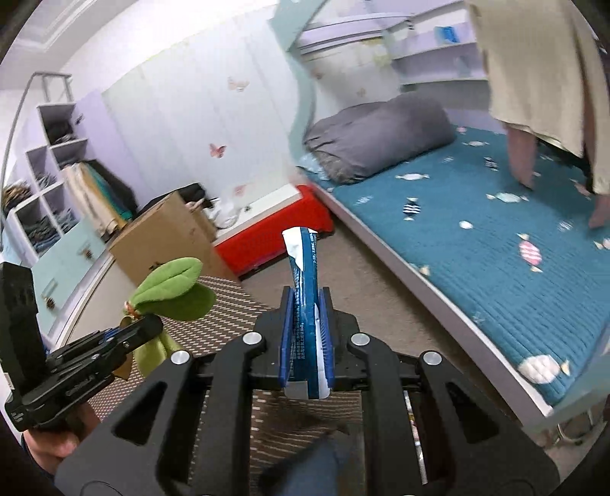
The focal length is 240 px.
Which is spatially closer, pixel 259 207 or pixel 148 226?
pixel 148 226

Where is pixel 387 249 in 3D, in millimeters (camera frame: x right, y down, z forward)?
(287, 50, 800)

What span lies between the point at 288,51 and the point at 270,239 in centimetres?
140.3

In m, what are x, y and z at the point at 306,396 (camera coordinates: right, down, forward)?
(0.000, 0.075, 0.091)

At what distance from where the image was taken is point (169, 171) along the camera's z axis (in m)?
1.521

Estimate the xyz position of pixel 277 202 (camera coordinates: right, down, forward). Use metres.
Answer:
(-0.199, -0.229, 1.610)

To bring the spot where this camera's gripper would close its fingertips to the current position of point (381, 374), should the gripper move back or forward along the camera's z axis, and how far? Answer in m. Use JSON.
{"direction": "back", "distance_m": 0.069}

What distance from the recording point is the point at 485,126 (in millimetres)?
1140

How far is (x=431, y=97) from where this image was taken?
3.794ft

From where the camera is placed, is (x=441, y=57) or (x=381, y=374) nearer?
(x=381, y=374)

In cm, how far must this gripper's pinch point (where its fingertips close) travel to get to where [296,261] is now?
2.3

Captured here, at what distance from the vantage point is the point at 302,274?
124 mm

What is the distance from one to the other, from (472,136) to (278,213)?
4.676 feet

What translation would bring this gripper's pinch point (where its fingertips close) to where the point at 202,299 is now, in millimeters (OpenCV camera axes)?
(-80, 13, 33)

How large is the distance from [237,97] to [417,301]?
5.675ft

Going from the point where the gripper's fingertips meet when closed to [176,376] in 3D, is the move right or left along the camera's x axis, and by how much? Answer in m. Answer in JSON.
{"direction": "left", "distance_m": 0.041}

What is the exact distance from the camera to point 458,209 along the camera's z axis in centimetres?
73.9

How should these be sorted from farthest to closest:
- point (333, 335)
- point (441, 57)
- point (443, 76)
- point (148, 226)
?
point (443, 76)
point (441, 57)
point (148, 226)
point (333, 335)

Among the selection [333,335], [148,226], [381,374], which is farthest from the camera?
[148,226]

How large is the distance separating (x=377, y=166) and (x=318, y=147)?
41.6cm

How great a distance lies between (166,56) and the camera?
112.5cm

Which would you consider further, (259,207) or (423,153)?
(259,207)

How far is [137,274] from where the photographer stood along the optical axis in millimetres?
1059

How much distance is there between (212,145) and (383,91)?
1.470 metres

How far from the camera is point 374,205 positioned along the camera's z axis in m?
0.999

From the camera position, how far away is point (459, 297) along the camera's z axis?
0.488 metres

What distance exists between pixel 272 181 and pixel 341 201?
2.616 ft
